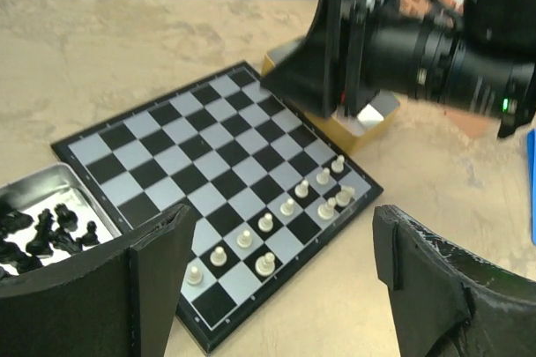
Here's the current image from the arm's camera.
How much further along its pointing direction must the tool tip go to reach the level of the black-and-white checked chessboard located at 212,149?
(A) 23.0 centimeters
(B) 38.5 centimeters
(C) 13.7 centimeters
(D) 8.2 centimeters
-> A
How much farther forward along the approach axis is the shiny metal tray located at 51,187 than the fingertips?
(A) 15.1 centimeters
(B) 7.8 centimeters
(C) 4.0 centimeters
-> A
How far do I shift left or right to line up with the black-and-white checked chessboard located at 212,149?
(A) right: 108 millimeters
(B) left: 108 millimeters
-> B
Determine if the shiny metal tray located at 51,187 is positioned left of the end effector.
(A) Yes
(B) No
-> A
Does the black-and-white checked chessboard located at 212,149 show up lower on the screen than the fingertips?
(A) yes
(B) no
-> B
